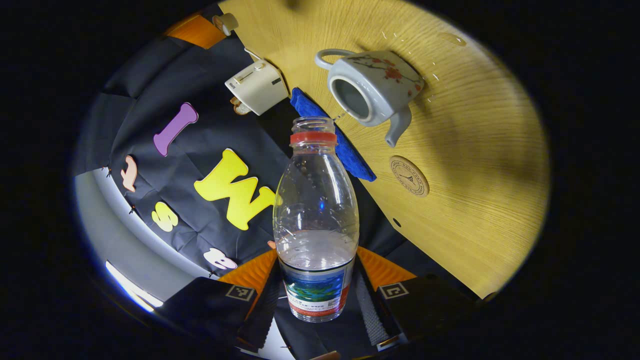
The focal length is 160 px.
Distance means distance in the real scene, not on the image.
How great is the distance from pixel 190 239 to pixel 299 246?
3.559ft

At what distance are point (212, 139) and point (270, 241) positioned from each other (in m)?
0.615

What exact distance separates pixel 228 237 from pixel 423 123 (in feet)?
3.103

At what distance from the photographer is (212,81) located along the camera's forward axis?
0.412 metres

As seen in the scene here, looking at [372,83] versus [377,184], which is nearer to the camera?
[372,83]

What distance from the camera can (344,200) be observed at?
9.3cm

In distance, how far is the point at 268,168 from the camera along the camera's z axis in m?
0.610

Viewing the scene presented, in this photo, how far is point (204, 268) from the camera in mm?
786

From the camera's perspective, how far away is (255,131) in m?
0.569

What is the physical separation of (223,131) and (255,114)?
0.510 ft

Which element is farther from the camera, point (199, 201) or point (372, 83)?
point (199, 201)

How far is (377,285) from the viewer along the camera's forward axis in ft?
0.226

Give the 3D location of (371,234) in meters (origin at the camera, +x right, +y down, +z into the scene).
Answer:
(0.264, 0.303, 0.737)

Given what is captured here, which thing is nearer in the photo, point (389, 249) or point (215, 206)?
point (215, 206)

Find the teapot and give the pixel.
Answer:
(372,89)

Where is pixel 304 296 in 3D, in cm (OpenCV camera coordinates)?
(-1.1, 9.4, 8.5)

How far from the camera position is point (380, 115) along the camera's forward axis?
12.2 cm

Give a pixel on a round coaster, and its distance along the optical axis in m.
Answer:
(409, 175), 0.316 m

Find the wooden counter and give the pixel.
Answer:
(465, 200)

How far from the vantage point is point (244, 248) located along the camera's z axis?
0.743 m

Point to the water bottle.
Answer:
(316, 219)
